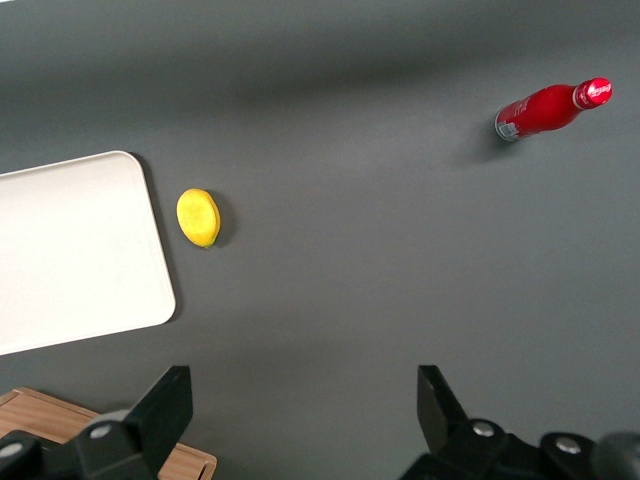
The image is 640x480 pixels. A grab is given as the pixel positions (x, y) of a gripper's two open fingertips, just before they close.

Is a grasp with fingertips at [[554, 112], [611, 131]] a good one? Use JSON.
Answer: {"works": false, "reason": "slips"}

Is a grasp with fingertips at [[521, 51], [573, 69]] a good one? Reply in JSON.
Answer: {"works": false, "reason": "misses"}

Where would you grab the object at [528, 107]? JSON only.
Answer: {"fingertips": [[574, 68], [579, 127]]}

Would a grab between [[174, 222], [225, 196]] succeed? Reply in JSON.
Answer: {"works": true}

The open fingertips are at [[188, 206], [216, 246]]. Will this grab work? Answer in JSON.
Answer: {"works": false, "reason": "finger_hits_object"}

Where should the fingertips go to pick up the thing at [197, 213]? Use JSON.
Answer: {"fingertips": [[175, 216], [229, 227]]}

